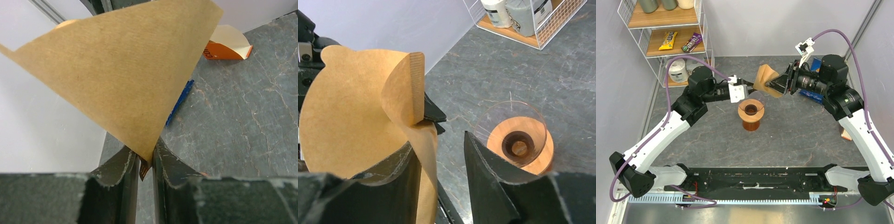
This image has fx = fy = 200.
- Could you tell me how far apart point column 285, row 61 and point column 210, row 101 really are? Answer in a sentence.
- In the real scene, point column 285, row 61 and point column 210, row 101 are separated by 215 mm, point to point.
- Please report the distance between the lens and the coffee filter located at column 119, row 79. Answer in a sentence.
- In camera coordinates, the coffee filter located at column 119, row 79 has a depth of 106 mm.
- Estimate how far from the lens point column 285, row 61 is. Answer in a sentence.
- Along the camera's viewing axis, point column 285, row 61 is 520 mm out.
